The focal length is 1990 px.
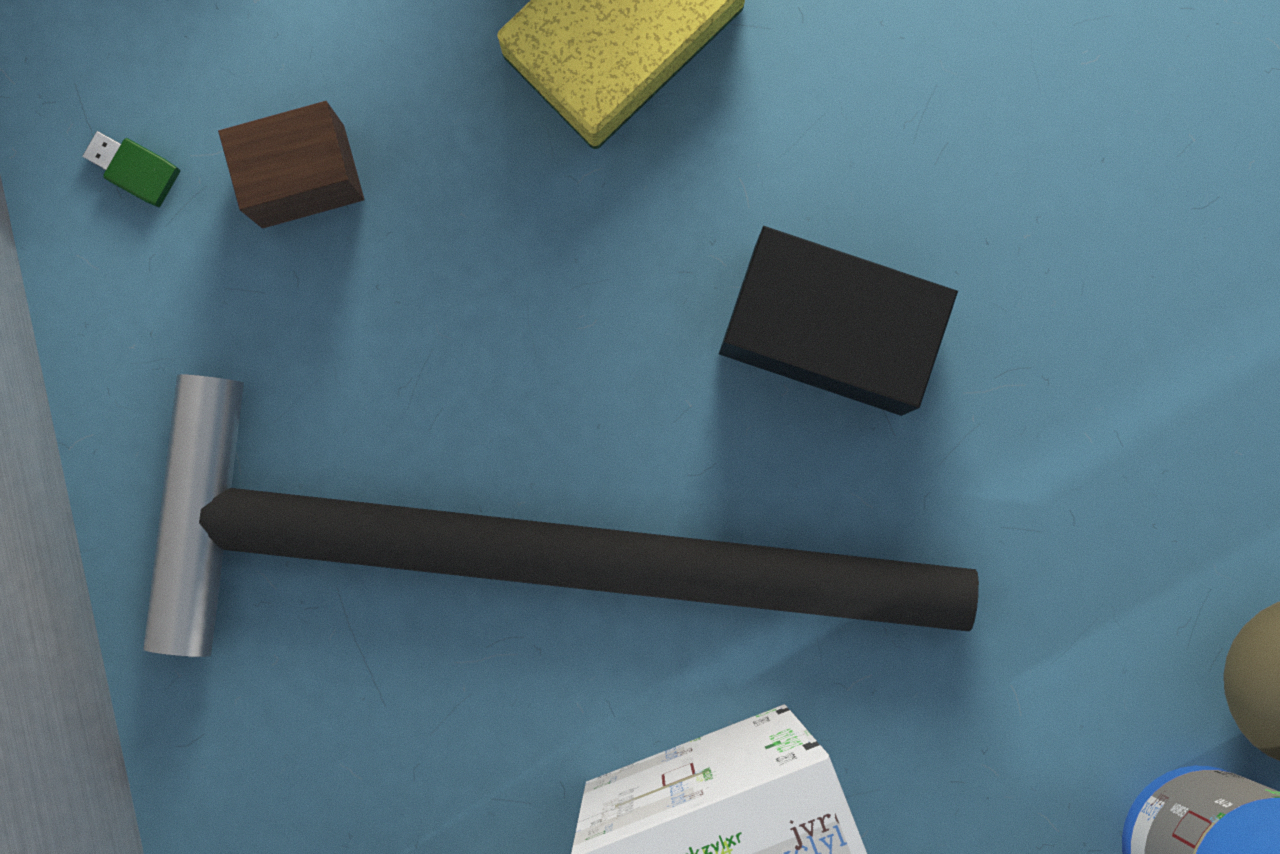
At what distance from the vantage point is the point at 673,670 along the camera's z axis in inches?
31.77

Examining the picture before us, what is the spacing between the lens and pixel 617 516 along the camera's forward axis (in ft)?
2.658

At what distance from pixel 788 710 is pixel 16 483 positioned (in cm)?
30.7

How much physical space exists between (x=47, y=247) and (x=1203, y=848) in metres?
0.506

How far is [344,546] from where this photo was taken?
78.5 centimetres

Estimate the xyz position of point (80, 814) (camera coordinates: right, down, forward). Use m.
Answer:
(-0.206, 0.142, 0.732)

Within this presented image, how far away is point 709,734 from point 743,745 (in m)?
0.077

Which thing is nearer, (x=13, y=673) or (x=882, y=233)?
(x=13, y=673)

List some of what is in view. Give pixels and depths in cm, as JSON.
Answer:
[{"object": "block", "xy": [291, 165], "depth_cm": 76.9}, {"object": "plug", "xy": [133, 168], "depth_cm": 80.8}]

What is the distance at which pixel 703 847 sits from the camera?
0.619 meters

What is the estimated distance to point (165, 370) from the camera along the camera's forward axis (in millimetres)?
813

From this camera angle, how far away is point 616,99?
0.784m

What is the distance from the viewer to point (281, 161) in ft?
2.525

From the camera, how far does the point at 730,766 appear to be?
683 millimetres

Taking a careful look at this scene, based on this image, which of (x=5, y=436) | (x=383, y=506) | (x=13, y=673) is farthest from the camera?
(x=383, y=506)

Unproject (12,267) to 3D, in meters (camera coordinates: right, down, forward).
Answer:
(-0.253, -0.064, 0.804)

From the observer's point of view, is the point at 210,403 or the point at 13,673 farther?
the point at 210,403

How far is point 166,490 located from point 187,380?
44 millimetres
